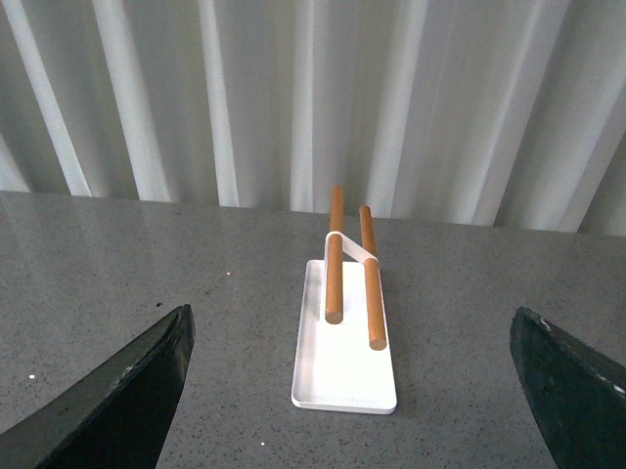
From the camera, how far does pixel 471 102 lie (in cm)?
62.9

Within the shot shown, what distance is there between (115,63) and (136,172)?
0.198 metres

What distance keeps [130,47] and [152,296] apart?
1.252ft

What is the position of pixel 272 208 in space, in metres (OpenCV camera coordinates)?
(-0.082, -0.064, 0.791)

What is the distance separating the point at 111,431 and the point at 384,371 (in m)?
0.392

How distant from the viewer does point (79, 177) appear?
737 millimetres

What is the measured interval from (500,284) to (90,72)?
753 millimetres

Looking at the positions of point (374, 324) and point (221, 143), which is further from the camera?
point (221, 143)

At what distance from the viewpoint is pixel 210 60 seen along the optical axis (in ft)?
1.944

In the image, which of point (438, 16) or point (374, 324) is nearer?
point (374, 324)

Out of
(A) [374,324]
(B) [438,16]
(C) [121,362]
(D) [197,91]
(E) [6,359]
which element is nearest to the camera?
(C) [121,362]

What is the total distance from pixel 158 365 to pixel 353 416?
0.341 meters

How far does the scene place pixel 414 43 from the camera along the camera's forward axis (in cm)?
56.1

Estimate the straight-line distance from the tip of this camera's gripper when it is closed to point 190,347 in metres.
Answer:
0.041

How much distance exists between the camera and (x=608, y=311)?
21.13 inches

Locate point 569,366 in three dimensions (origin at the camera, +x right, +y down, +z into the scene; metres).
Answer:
(0.053, 0.026, 0.080)

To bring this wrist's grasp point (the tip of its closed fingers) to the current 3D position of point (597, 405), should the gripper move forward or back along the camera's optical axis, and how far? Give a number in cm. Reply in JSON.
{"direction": "back", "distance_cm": 2.8}

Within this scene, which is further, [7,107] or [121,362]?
[7,107]

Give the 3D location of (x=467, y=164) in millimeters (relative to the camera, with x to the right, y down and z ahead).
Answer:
(271, -134, 685)

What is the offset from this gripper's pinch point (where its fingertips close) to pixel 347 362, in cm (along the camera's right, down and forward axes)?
(3.0, 11.5, 33.2)

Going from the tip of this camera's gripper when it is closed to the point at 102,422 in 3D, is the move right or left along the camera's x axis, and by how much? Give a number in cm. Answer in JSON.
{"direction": "left", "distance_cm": 4.3}

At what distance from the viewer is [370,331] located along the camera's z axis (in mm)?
313

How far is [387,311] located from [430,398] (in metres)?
0.135

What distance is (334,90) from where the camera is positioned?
24.22 inches

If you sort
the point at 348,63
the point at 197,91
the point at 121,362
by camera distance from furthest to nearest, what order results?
the point at 197,91 > the point at 348,63 > the point at 121,362

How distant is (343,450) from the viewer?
0.350 m

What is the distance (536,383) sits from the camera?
0.090m
